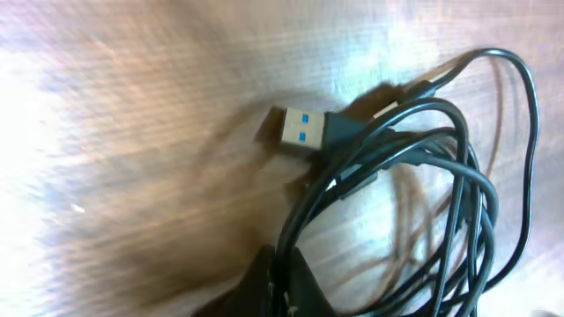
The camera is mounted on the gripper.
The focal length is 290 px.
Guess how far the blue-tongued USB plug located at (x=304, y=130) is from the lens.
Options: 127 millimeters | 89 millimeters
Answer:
89 millimeters
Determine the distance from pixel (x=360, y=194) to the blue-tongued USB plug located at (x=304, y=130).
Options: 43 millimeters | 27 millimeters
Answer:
43 millimeters
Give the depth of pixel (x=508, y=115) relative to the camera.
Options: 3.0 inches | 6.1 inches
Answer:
6.1 inches
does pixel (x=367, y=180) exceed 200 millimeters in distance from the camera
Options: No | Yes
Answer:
No
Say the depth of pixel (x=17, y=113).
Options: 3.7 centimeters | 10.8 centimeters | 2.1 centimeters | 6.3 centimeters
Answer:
6.3 centimeters
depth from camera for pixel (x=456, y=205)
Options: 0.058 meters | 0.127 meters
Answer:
0.127 meters
